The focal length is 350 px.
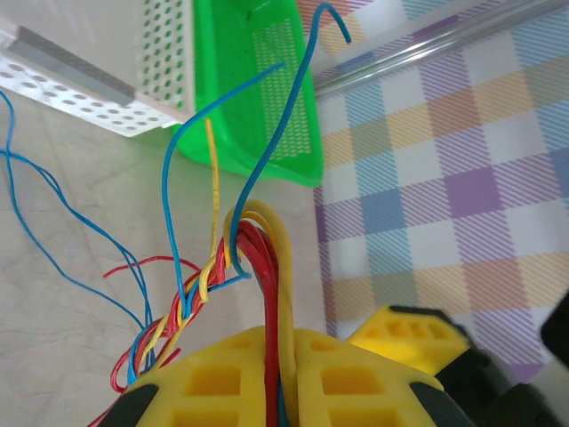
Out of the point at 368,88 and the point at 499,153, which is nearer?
the point at 499,153

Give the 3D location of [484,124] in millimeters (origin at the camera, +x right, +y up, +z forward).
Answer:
(404, 177, 684)

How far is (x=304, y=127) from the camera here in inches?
22.09

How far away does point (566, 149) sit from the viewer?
23.91 inches

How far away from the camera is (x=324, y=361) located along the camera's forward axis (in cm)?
7.1

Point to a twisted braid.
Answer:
(197, 298)

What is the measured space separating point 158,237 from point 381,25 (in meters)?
0.634

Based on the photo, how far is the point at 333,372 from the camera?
70 millimetres

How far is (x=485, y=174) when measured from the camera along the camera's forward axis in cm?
66.4

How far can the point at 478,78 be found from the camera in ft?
2.315

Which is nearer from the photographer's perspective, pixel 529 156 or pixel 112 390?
pixel 112 390

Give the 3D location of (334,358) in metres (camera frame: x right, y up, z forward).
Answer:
(0.011, -0.030, 0.072)

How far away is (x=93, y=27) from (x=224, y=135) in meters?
0.170

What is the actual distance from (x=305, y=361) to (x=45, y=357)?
263 millimetres

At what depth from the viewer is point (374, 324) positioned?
15.9 cm

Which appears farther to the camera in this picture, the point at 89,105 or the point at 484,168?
the point at 484,168

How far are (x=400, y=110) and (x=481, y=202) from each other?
265 mm

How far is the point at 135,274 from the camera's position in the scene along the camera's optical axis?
13.03 inches
